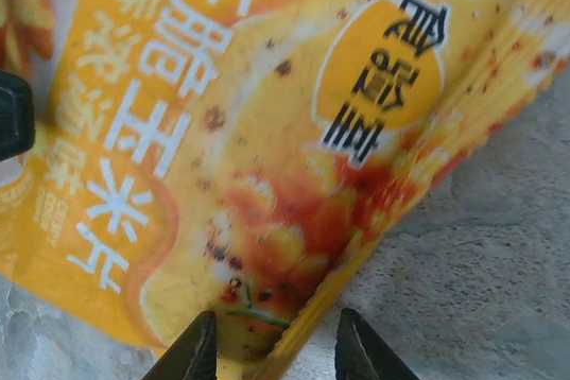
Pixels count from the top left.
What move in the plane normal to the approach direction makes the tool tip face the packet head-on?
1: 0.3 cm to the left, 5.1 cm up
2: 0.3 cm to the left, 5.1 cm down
1
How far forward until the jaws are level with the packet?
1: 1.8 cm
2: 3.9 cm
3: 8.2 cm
1
